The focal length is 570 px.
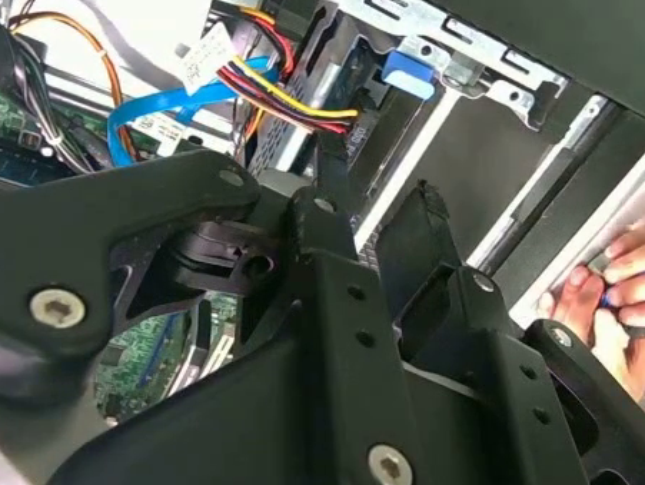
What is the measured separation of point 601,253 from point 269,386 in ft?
1.44

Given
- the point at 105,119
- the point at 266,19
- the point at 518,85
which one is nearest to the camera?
the point at 518,85

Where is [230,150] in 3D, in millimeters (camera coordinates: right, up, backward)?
(-56, 56, -349)

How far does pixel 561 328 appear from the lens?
0.386 ft

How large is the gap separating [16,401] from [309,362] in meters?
0.04

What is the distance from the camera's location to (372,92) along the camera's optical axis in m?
0.19

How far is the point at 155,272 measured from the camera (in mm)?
102

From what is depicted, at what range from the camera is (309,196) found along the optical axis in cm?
11.7

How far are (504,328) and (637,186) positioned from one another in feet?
1.22

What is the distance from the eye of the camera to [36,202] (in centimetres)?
7.9

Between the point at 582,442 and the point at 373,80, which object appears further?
the point at 373,80

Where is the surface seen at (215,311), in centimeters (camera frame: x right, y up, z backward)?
(-7.7, -4.9, -41.4)

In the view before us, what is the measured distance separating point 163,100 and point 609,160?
16.3cm

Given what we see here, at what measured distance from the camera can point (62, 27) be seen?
0.30 metres

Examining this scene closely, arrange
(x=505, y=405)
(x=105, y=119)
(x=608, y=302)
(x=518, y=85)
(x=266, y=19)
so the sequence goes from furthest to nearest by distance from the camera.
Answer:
(x=608, y=302), (x=105, y=119), (x=266, y=19), (x=518, y=85), (x=505, y=405)

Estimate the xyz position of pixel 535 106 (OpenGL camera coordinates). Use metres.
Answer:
(0.071, 0.045, -0.186)

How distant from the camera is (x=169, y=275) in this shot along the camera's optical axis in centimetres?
10.3

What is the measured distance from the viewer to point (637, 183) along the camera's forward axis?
41.6cm

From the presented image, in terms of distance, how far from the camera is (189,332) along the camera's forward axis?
363 mm

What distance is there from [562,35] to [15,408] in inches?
6.32

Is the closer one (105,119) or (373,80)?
(373,80)

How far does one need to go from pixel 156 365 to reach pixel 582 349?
342 mm
